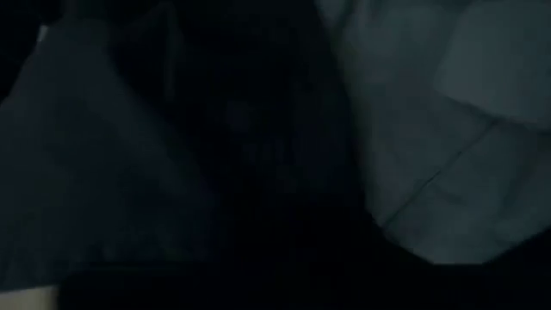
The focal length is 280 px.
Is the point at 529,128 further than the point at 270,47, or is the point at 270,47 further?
the point at 270,47

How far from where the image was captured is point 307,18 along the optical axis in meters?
0.201

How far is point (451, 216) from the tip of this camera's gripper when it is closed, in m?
0.098

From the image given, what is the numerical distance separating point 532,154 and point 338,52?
12.6cm

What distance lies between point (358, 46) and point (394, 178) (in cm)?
9.4

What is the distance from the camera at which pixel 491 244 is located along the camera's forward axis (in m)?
0.145

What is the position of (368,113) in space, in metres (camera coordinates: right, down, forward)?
(0.060, -0.028, 0.182)

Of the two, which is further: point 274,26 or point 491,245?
point 274,26

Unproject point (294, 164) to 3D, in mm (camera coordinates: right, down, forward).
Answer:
(10, 4, 164)

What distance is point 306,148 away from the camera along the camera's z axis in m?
0.170

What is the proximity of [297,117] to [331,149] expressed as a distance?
29mm

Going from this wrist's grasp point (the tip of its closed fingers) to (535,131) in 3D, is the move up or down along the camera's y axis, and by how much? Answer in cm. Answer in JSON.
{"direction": "up", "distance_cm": 3.2}

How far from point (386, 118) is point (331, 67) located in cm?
5.2

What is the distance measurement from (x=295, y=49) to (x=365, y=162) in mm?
92

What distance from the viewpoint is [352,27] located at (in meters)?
0.194

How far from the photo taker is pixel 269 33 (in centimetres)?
19.6

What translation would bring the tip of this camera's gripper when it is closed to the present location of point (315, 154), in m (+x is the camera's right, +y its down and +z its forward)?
(0.013, -0.020, 0.060)

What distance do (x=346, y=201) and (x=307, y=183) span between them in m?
0.026

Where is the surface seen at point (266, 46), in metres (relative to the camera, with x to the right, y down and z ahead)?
(-0.007, -0.075, 0.192)

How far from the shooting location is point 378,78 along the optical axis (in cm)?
18.7

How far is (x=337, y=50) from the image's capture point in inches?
7.73

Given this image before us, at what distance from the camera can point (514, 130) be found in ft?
0.495

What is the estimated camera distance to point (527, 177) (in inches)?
5.70

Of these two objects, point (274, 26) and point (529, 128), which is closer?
point (529, 128)
